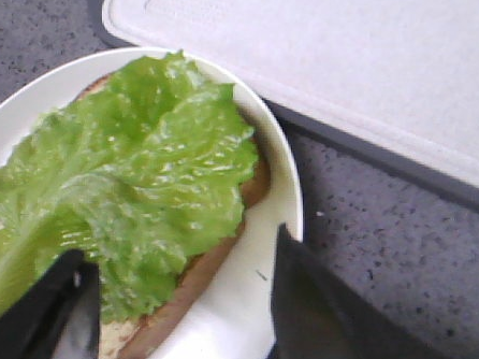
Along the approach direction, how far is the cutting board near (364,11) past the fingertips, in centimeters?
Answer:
13.9
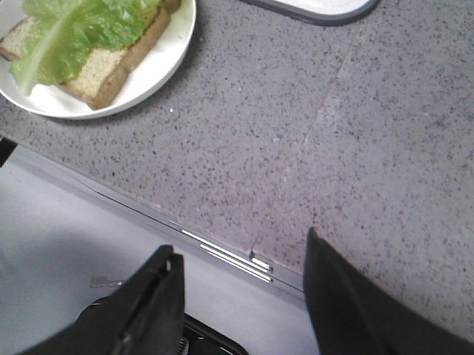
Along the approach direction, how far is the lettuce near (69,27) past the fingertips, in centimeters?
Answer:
20.9
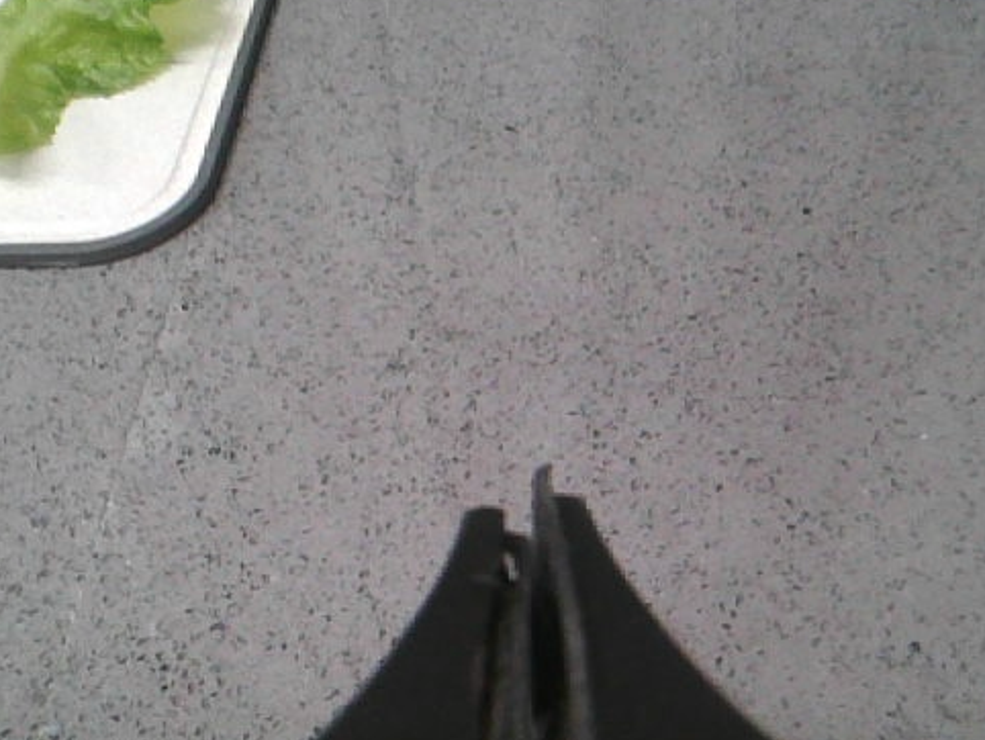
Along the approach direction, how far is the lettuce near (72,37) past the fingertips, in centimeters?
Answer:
35.4
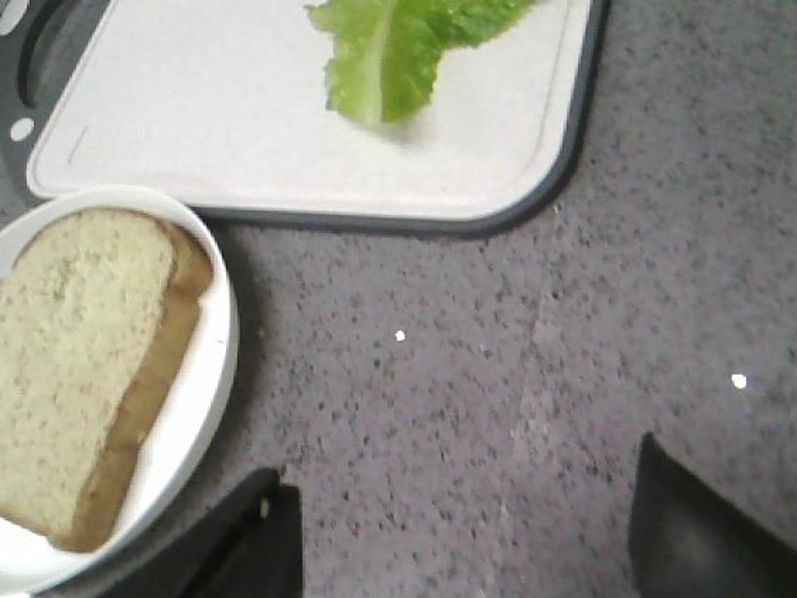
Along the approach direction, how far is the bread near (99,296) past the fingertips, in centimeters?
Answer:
19.5
